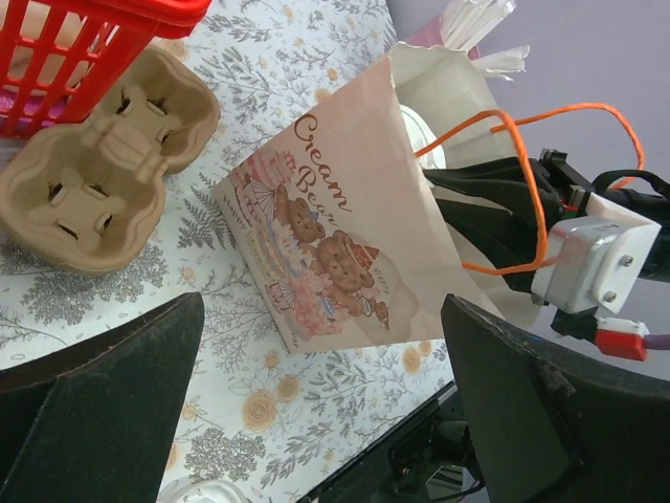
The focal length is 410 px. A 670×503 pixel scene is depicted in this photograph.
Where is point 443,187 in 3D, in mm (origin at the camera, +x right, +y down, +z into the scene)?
(89, -52, 315)

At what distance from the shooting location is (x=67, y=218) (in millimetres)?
335

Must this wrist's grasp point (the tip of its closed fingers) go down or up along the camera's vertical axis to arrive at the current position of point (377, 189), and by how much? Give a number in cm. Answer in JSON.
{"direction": "up", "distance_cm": 6.4}

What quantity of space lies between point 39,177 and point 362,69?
1.745ft

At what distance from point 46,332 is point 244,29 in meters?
0.43

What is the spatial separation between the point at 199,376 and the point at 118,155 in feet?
0.71

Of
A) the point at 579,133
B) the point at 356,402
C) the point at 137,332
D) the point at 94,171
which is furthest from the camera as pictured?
the point at 579,133

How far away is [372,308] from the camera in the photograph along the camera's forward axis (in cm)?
36.1

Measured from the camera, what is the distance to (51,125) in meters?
0.32

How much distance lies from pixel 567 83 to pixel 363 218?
52.6 centimetres

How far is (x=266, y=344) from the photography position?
1.508 ft

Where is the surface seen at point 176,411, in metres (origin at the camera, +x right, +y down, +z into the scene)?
(-0.046, 0.048, 0.125)

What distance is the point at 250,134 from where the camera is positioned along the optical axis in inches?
19.93

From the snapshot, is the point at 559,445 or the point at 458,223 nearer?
the point at 559,445

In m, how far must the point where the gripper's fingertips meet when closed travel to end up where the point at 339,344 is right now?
0.27

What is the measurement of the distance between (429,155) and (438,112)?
0.133 feet

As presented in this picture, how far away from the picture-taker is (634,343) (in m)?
0.19

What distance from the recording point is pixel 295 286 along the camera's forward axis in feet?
1.36

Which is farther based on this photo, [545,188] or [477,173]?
[477,173]

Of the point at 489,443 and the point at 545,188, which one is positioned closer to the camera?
the point at 489,443

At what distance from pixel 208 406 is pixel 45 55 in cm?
31.8

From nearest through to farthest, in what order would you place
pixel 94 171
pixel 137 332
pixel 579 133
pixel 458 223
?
pixel 137 332, pixel 458 223, pixel 94 171, pixel 579 133

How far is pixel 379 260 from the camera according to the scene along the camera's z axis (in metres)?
0.32

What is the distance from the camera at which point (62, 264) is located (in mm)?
300

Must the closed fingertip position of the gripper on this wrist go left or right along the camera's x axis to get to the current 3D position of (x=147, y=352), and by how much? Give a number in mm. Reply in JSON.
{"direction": "left", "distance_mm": 45}

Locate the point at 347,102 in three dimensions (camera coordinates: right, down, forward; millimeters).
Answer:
(14, -102, 274)

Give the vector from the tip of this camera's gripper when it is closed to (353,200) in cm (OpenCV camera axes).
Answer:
(2.1, -5.9, 16.1)
